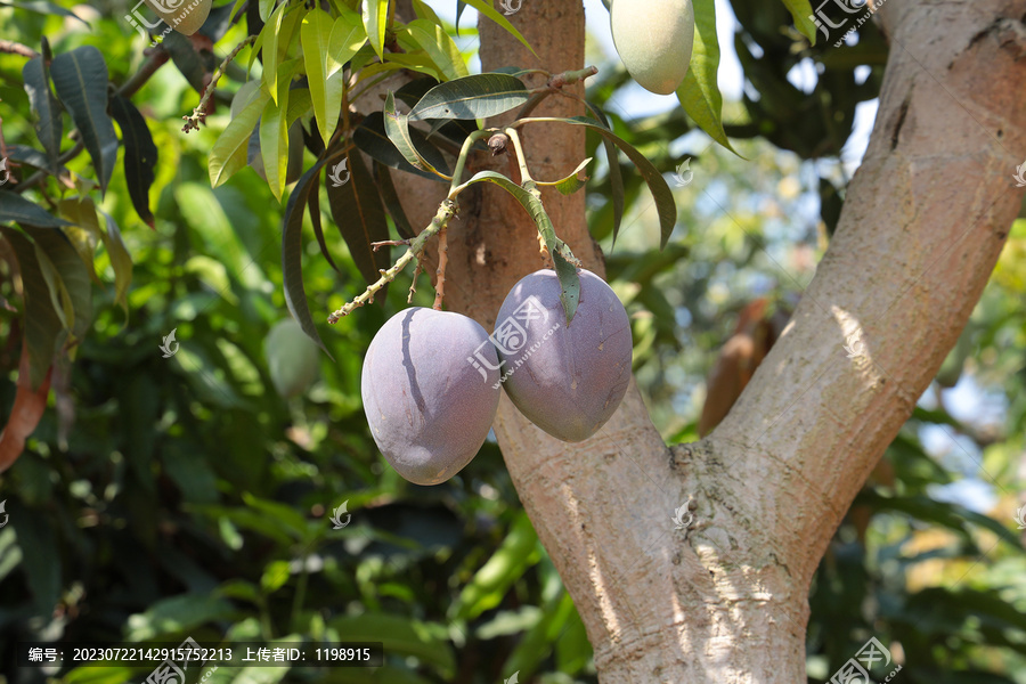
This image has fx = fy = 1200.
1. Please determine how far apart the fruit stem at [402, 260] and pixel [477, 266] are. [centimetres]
24.5
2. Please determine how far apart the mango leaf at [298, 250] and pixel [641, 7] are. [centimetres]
28.5
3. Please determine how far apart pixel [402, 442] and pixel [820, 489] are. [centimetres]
34.1
